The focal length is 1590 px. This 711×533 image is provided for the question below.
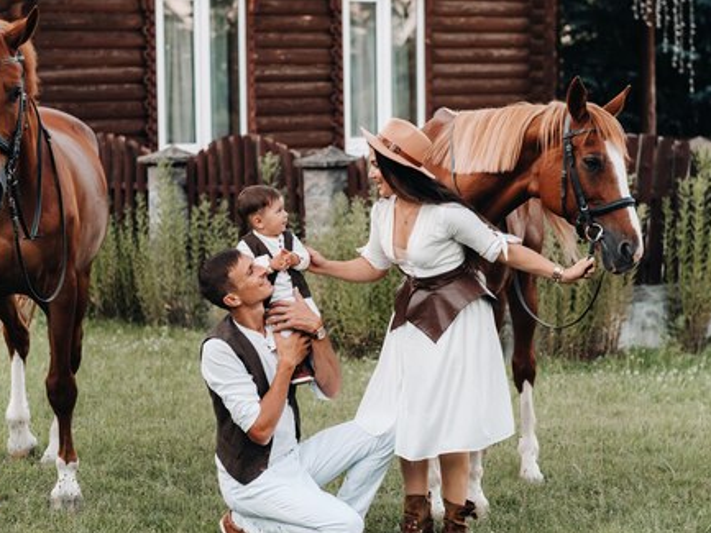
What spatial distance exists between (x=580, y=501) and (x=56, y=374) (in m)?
2.66

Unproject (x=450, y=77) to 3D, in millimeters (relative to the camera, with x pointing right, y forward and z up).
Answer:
(1134, 18934, 2249)

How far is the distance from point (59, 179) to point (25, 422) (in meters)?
1.74

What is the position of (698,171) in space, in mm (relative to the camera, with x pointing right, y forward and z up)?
(2728, 12673, 757)

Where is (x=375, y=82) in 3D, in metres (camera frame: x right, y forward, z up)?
(0.23, 18.50, 2.14)

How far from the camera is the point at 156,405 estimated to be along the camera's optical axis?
33.8 ft

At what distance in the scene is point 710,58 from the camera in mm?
25453

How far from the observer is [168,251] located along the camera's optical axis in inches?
532

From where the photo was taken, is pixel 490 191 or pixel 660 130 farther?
pixel 660 130

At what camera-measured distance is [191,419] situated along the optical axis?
32.4 ft

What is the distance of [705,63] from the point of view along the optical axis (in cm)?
2555

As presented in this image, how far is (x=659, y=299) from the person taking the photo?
41.5 feet

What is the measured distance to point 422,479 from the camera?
6.72 meters

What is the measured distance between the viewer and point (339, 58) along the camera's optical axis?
17945 mm

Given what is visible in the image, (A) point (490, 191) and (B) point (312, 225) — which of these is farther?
(B) point (312, 225)

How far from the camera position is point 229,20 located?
1730 cm

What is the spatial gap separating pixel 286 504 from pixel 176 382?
463 cm

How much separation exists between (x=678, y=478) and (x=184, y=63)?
10040mm

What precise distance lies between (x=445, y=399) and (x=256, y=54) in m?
11.3

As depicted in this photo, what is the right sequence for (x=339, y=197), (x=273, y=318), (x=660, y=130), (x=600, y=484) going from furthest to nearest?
(x=660, y=130)
(x=339, y=197)
(x=600, y=484)
(x=273, y=318)

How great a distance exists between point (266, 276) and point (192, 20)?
35.5ft

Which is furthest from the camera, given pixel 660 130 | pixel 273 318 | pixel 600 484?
pixel 660 130

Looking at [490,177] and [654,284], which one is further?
[654,284]
